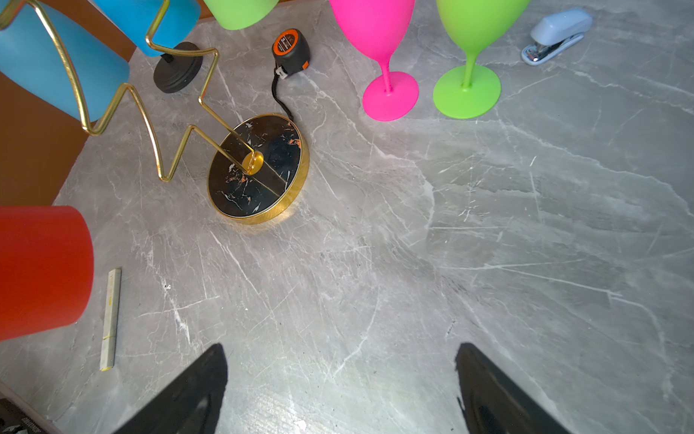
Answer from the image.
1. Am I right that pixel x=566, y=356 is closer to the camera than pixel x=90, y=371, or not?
Yes.
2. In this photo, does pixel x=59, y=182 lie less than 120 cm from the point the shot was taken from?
Yes.
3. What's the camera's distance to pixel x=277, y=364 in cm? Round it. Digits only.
28
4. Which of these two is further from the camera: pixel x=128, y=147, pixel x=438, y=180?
pixel x=128, y=147
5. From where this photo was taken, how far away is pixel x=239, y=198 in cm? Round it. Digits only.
34
